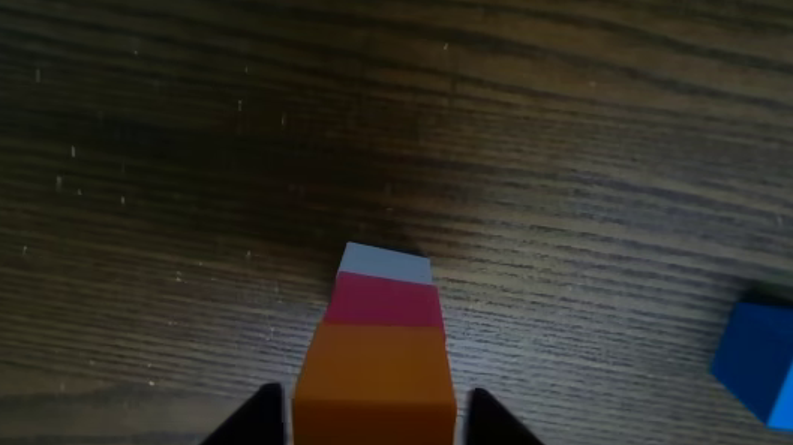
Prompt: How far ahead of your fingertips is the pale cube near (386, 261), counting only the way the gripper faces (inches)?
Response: 2.0 inches

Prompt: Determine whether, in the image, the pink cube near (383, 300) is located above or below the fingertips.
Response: Above

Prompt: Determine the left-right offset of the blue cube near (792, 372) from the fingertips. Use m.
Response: 0.109 meters right

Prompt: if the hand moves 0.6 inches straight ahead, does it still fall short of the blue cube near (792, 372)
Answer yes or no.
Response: Yes

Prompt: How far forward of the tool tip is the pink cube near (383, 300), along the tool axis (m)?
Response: 0.024 meters

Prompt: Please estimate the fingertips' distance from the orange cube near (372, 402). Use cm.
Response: 2.2 centimeters

